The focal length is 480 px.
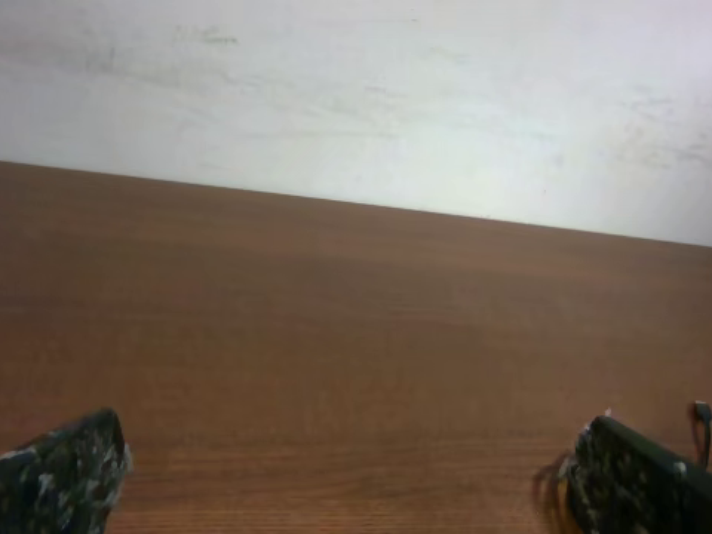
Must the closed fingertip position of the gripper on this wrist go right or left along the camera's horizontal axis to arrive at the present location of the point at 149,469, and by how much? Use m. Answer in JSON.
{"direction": "left", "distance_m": 0.114}

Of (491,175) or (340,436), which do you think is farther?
(491,175)

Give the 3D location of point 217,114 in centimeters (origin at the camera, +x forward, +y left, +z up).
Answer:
(56.3, 16.2, 17.7)

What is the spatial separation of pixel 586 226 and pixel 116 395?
660 mm

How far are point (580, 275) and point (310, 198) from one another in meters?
0.350

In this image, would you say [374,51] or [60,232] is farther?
[374,51]

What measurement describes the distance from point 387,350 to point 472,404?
0.256ft

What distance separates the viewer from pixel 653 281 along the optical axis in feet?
1.993

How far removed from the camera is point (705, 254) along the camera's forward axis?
0.733 metres

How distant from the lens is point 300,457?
0.289 meters

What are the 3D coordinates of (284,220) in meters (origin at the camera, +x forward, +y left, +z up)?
(0.557, 0.083, 0.054)

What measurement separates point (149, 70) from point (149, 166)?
111mm

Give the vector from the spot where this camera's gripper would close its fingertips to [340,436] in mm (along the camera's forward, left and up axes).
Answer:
(212, 10, -74)

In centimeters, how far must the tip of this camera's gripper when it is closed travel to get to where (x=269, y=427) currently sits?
22.5

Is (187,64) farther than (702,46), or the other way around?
(702,46)

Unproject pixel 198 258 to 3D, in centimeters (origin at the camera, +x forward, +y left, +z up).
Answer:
(45.5, 14.9, 0.8)

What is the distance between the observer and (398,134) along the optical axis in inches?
23.80

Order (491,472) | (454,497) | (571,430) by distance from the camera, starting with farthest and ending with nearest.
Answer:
1. (571,430)
2. (491,472)
3. (454,497)

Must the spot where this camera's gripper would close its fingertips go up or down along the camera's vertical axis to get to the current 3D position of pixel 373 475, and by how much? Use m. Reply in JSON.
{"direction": "down", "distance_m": 0.091}

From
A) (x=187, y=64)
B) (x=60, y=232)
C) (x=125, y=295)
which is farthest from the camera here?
(x=187, y=64)

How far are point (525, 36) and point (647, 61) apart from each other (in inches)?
6.75

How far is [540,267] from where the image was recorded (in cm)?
57.9

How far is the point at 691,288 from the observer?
0.612m

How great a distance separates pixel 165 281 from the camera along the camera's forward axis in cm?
41.5

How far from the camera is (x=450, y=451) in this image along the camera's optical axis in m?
0.314

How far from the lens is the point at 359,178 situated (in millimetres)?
628

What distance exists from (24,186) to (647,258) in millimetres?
783
